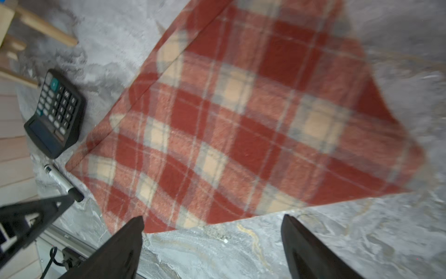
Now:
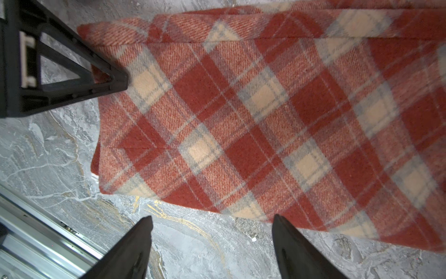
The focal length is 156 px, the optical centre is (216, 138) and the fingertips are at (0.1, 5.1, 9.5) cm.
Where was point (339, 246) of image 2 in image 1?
[305, 222]
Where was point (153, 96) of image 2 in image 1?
[112, 172]
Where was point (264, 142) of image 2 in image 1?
[178, 163]
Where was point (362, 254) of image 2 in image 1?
[340, 222]
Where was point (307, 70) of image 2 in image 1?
[168, 100]
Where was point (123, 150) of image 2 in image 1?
[110, 211]
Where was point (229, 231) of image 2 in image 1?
[205, 240]
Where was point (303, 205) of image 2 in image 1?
[219, 200]
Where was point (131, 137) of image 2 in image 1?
[111, 202]
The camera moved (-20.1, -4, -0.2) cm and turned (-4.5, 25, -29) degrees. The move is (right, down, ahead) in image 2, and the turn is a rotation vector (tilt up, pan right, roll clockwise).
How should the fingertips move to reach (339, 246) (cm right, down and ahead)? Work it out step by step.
Same point in image 1: (305, 222)
Lens distortion: small
Without the rotation = (305, 222) rotated by (4.5, -25, 29) degrees = (189, 214)
Parallax in x = 189 − 339 = -150 px
Pixels from centre = 189 − 216 = -27 px
Depth = (focal length × move right − pixels from centre × move ahead) ÷ parallax = (156 × (-20.1) − (-27) × (-0.2)) ÷ (-150) = (-3135.6 − 5.4) ÷ (-150) = -3141 ÷ (-150) = 20.9 cm
Right of the camera ≈ 16.5 cm
Down from the camera ≈ 13.5 cm
From the fingertips = (right, down, depth) − fingertips = (16.5, 13.5, 20.9) − (0.1, 5.1, 9.5) = (16.4, 8.4, 11.4) cm
Between the fingers? no
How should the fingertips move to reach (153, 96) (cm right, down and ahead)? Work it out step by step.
Same point in image 1: (112, 172)
Lens distortion: small
Without the rotation = (112, 172) rotated by (4.5, -25, 29) degrees = (-41, 64)
Parallax in x = -41 − 153 = -194 px
Pixels from centre = -41 − 216 = -257 px
Depth = (focal length × move right − pixels from centre × move ahead) ÷ parallax = (156 × (-20.1) − (-257) × (-0.2)) ÷ (-194) = (-3135.6 − 51.4) ÷ (-194) = -3187 ÷ (-194) = 16.4 cm
Right of the camera ≈ -6.6 cm
Down from the camera ≈ -4.1 cm
From the fingertips = (right, down, depth) − fingertips = (-6.6, -4.1, 16.4) − (0.1, 5.1, 9.5) = (-6.7, -9.2, 6.9) cm
Between the fingers? no
